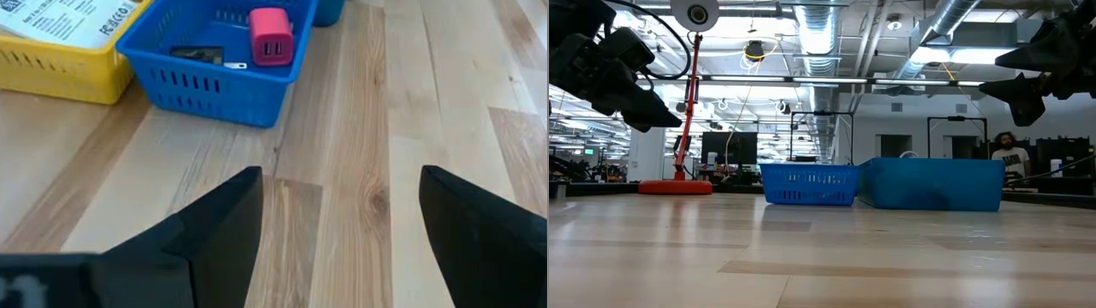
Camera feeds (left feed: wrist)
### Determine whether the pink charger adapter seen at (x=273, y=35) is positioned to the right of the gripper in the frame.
no

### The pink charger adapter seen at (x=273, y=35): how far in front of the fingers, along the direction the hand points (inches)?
8

